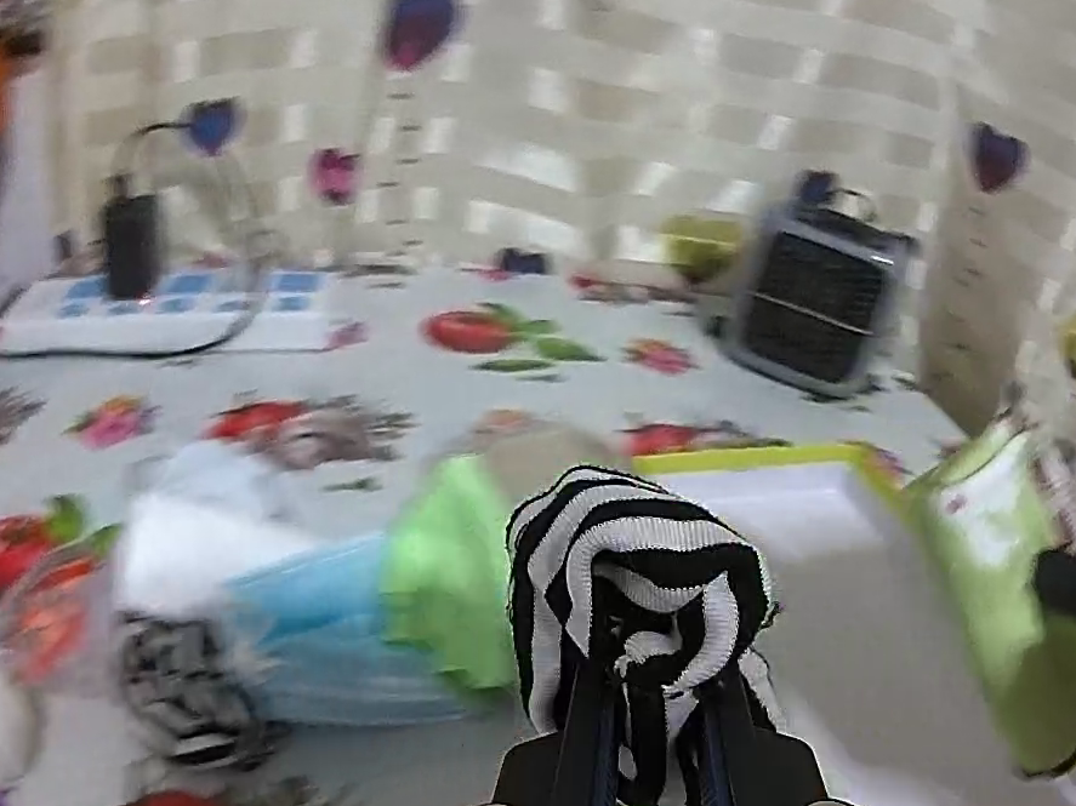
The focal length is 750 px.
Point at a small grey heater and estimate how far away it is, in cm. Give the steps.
Position in the image: (815, 303)
Edge pixels: (740, 271), (891, 325)
Span in the image = √((891 - 740)² + (325 - 271)²) = 160 px
Physical span ≈ 11.8 cm
Depth = focal length × physical span / span in the image = 750 × 11.8 / 160 = 55.3 cm
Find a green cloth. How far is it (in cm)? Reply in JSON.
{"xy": [444, 577], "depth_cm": 28.0}
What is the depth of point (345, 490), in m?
0.361
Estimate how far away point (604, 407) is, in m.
0.484
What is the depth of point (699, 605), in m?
0.103
